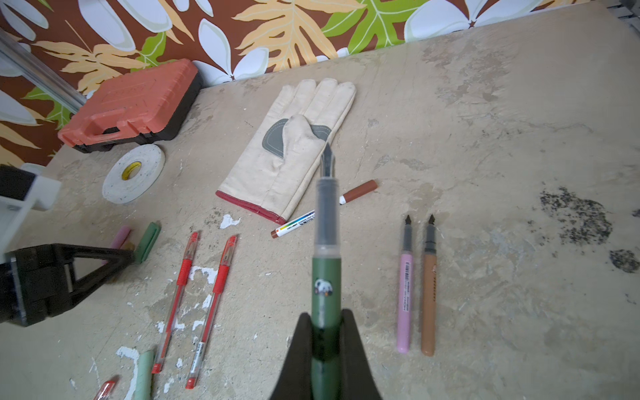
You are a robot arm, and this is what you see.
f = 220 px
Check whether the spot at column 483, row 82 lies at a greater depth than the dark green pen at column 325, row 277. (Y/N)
Y.
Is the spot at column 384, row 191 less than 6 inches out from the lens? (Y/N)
N.
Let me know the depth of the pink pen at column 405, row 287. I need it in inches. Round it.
8 inches.
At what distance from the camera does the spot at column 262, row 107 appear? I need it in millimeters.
421 millimeters.
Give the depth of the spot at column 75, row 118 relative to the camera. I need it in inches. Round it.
19 inches.
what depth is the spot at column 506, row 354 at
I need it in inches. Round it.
7 inches.
